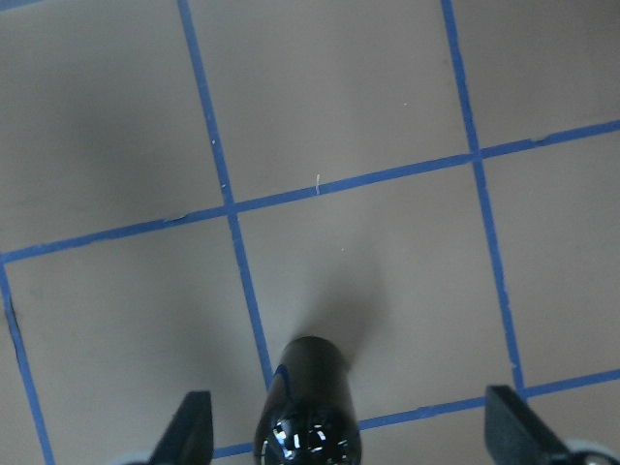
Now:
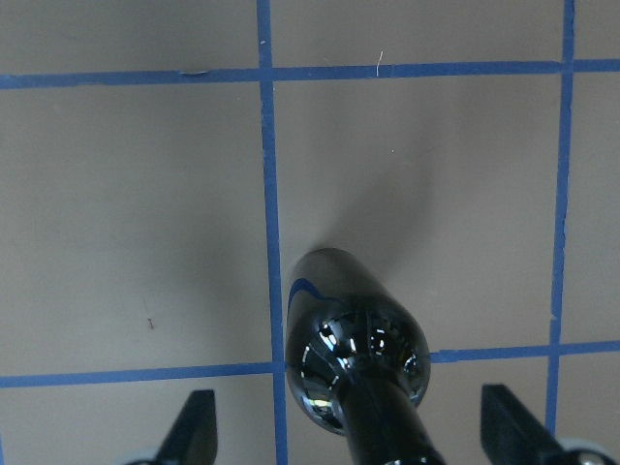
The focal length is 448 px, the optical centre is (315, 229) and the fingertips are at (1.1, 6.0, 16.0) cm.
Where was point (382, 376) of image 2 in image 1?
out of view
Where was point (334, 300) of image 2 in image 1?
[290, 400]
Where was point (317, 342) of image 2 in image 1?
[272, 437]
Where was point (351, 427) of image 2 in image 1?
out of view
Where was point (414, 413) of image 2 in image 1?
out of view
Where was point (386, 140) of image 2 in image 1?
[336, 242]
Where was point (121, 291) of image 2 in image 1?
[145, 395]
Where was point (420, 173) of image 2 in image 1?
[371, 264]
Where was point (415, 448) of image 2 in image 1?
out of view
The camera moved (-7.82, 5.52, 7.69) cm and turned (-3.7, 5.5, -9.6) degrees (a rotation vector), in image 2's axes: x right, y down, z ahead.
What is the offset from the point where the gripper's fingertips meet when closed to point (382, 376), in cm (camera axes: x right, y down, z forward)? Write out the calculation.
Match in image 1: out of view, so can't triangulate
Depth by eye ≈ 20.3 cm
Right of the camera = (x - centre x) × depth / focal length = (382 - 315) × 20.3 / 448 = 3.0 cm
Down from the camera = (y - centre y) × depth / focal length = (376 - 229) × 20.3 / 448 = 6.7 cm
Offset = (right, down, depth) - fingertips = (3.0, 6.7, 20.3) - (1.1, 6.0, 16.0) = (1.9, 0.7, 4.3) cm
If I closed now, would that point be between the fingertips? no
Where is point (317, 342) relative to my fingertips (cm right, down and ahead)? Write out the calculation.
Match in image 1: (272, 437)
Lens distortion: small
With the camera's turn undone = (272, 437) rotated by (3.7, -5.5, 9.6) degrees = (198, 393)
Shift in x = 198 - 317 = -119 px
Pixels from centre = 198 - 315 = -117 px
Depth = (focal length × move right - pixels from centre × move ahead) / shift = (448 × (-7.82) - (-117) × 7.69) / (-119) = (-3503.36 - (-899.73)) / (-119) = -2603.63 / (-119) = 21.9 cm
Right of the camera = (x - centre x) × depth / focal length = (317 - 315) × 21.9 / 448 = 0.1 cm
Down from the camera = (y - centre y) × depth / focal length = (342 - 229) × 21.9 / 448 = 5.5 cm
Offset = (right, down, depth) - fingertips = (0.1, 5.5, 21.9) - (1.1, 6.0, 16.0) = (-1.0, -0.5, 5.9) cm
If I closed now, would that point be between the fingertips? no
